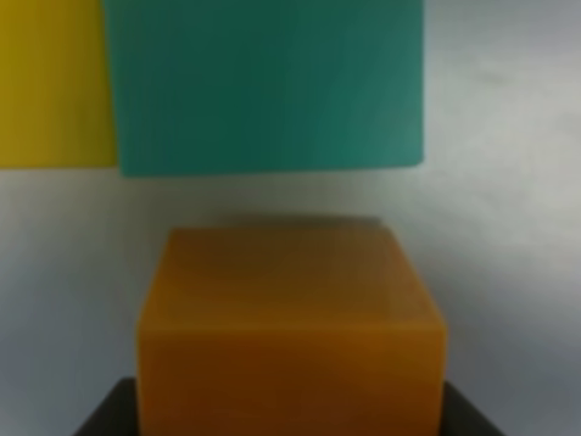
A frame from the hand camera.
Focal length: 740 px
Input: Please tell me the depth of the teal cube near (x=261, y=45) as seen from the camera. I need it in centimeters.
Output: approximately 9.7 cm
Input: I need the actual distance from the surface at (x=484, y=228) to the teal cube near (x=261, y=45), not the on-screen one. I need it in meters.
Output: approximately 0.066 m
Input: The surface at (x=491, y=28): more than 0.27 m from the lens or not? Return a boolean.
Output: false
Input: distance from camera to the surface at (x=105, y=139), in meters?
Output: approximately 0.109 m
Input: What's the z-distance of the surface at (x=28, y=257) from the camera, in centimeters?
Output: approximately 15.0 cm
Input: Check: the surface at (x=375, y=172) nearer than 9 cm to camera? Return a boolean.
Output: false
